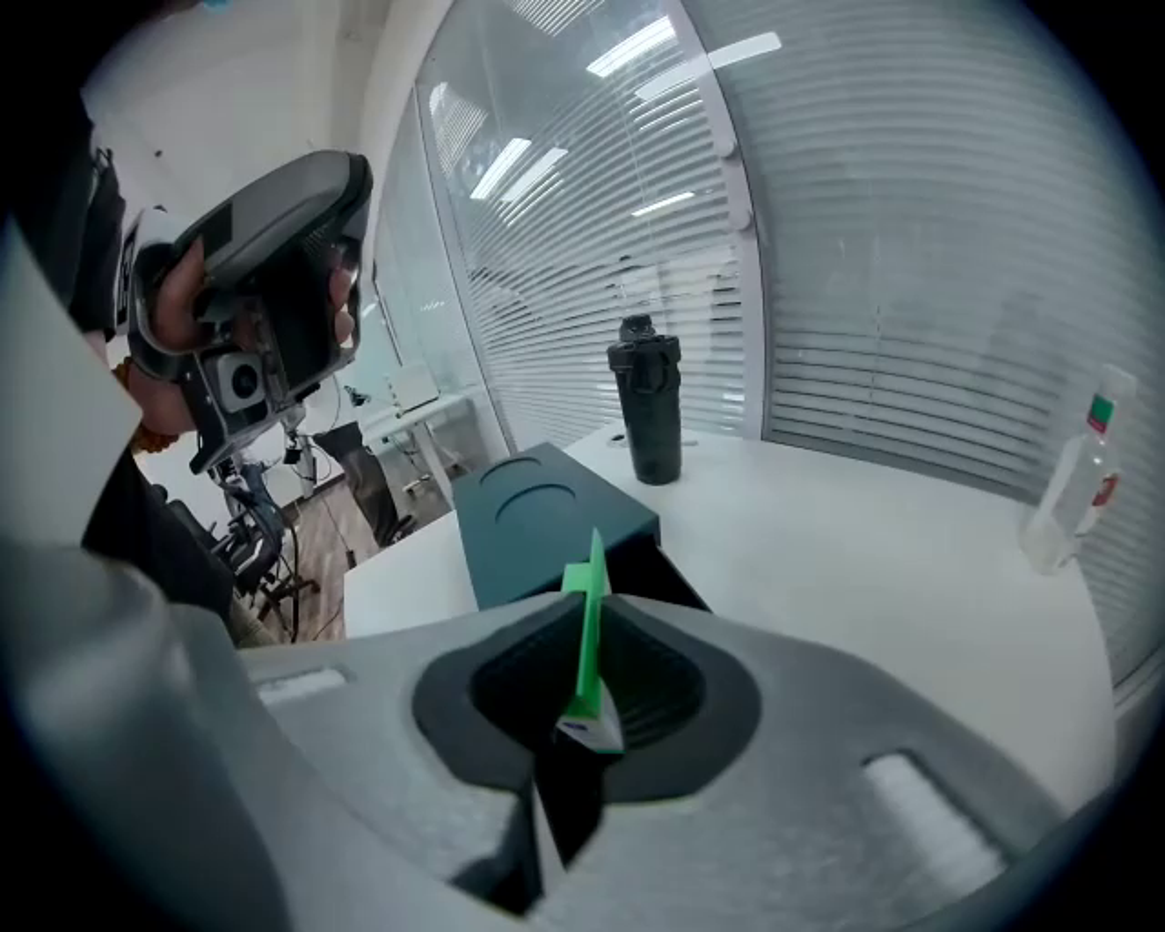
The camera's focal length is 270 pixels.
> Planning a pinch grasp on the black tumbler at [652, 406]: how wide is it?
7.4cm
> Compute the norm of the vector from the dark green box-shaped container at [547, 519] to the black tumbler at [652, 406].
18.2cm
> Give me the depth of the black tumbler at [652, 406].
32.4cm
